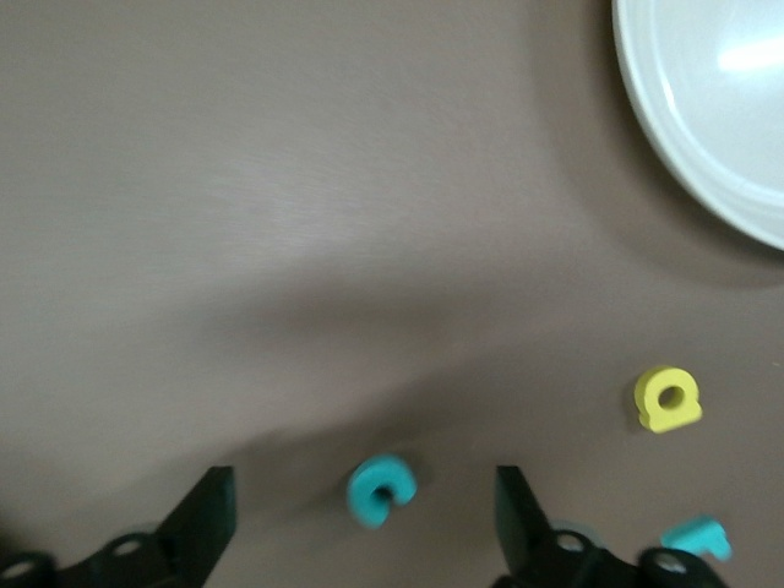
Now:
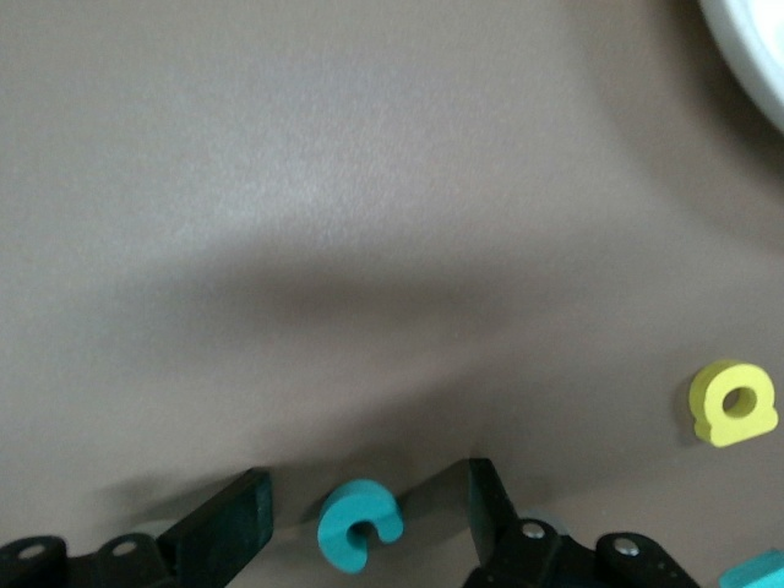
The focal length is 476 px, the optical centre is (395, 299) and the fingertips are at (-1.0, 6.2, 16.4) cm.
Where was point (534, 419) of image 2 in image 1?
[515, 410]
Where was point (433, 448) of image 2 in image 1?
[435, 431]
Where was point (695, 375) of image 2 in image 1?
[638, 376]
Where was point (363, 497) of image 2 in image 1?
[385, 467]
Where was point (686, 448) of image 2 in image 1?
[633, 434]
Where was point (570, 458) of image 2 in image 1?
[543, 441]
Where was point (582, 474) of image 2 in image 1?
[553, 454]
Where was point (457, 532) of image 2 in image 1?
[461, 492]
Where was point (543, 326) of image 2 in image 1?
[520, 339]
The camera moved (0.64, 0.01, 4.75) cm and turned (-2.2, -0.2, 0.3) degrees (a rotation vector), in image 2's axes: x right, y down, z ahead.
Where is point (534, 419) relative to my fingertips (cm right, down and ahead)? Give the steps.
Same point in image 1: (515, 410)
Lens distortion: small
Without the rotation = (515, 410) rotated by (2.2, 0.2, -0.3) degrees = (516, 390)
Parallax in y = 390 - 419 = -29 px
Pixels from centre = 390 - 299 = 91 px
Depth = (focal length × move down - pixels from centre × move ahead) / parallax = (476 × 0.01 - 91 × 4.75) / (-29) = (4.76 - 432.25) / (-29) = -427.49 / (-29) = 14.7 cm
Right of the camera = (x - centre x) × depth / focal length = (534 - 395) × 14.7 / 476 = 4.3 cm
Down from the camera = (y - centre y) × depth / focal length = (419 - 299) × 14.7 / 476 = 3.7 cm
From the fingertips = (right, down, depth) - fingertips = (4.3, 3.7, 14.7) - (-1.0, 6.2, 16.4) = (5.3, -2.5, -1.7) cm
Would the fingertips close on that exact spot? no
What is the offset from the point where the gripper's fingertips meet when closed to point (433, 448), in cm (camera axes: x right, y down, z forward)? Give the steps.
Same point in image 1: (435, 431)
Lens distortion: small
Without the rotation = (435, 431) rotated by (2.2, 0.2, -0.3) degrees = (437, 411)
Parallax in y = 411 - 448 = -37 px
Pixels from centre = 411 - 299 = 112 px
Depth = (focal length × move down - pixels from centre × move ahead) / parallax = (476 × 0.01 - 112 × 4.75) / (-37) = (4.76 - 532) / (-37) = -527.24 / (-37) = 14.2 cm
Right of the camera = (x - centre x) × depth / focal length = (433 - 395) × 14.2 / 476 = 1.1 cm
Down from the camera = (y - centre y) × depth / focal length = (448 - 299) × 14.2 / 476 = 4.4 cm
From the fingertips = (right, down, depth) - fingertips = (1.1, 4.4, 14.2) - (-1.0, 6.2, 16.4) = (2.1, -1.8, -2.2) cm
Would the fingertips close on that exact spot? no
